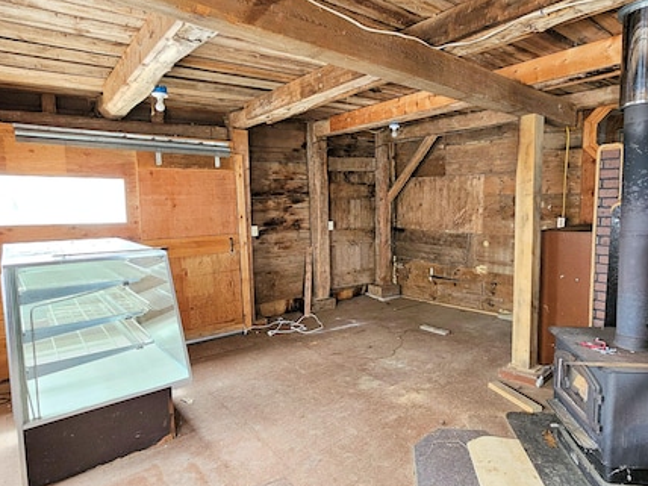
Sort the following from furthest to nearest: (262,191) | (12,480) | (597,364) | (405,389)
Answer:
(262,191), (405,389), (12,480), (597,364)

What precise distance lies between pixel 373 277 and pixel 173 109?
347 centimetres

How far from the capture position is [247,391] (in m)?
3.20

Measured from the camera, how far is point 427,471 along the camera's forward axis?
7.14ft

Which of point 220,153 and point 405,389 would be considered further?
point 220,153

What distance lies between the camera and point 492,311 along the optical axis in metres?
4.99

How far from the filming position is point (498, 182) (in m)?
4.83

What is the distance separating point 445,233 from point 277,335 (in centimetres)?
259

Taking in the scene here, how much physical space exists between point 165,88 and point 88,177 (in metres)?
1.16

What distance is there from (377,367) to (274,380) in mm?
873

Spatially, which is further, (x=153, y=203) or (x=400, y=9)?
(x=153, y=203)

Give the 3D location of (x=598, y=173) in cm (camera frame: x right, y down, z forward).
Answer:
(191, -48, 270)

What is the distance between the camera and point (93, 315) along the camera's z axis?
2410 mm

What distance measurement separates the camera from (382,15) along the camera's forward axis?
2.06 m

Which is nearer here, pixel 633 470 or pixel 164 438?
pixel 633 470

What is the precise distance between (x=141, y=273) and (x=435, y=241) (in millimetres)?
3999

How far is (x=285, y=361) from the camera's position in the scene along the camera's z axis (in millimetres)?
3765

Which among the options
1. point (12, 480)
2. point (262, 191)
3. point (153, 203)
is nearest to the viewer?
point (12, 480)

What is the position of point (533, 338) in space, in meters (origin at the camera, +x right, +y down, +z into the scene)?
(1.72, 0.78, 3.23)

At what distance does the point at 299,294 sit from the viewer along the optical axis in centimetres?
536

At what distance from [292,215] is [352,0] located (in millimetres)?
3433

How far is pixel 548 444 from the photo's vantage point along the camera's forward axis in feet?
7.75

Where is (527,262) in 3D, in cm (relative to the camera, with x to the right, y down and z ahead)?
(165, 16, 320)
